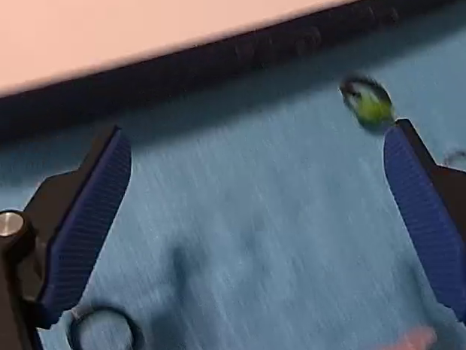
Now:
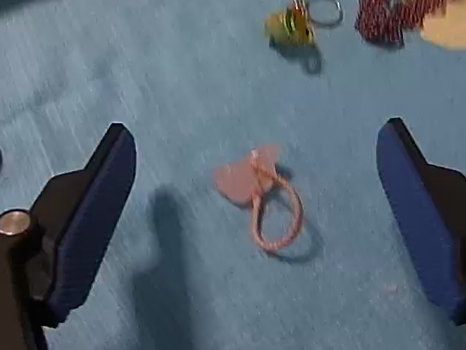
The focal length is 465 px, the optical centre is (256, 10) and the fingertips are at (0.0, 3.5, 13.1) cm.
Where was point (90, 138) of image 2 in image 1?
[242, 317]
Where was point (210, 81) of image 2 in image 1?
[361, 255]
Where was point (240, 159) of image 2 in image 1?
[393, 342]
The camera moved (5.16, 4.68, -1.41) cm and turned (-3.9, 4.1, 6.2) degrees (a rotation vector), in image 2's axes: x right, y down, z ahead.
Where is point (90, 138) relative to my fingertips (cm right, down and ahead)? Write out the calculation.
Match in image 1: (242, 317)
Lens distortion: too large to triangulate
Estimated depth ~ 14.3 cm
Right of the camera ~ -5.5 cm
Down from the camera ~ 4.2 cm
Offset = (right, down, depth) - fingertips = (-5.5, 4.2, 14.3) - (0.0, 3.5, 13.1) = (-5.5, 0.7, 1.2) cm
Between the fingers? no
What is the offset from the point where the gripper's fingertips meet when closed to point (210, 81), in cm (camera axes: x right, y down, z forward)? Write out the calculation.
Match in image 1: (361, 255)
Lens distortion: too large to triangulate
Estimated depth ~ 16.5 cm
Right of the camera = (x - centre x) * depth / focal length = (210 - 256) * 16.5 / 465 = -1.6 cm
Down from the camera = (y - centre y) * depth / focal length = (81 - 10) * 16.5 / 465 = 2.5 cm
Offset = (right, down, depth) - fingertips = (-1.6, 2.5, 16.5) - (0.0, 3.5, 13.1) = (-1.6, -1.0, 3.4) cm
Between the fingers? no
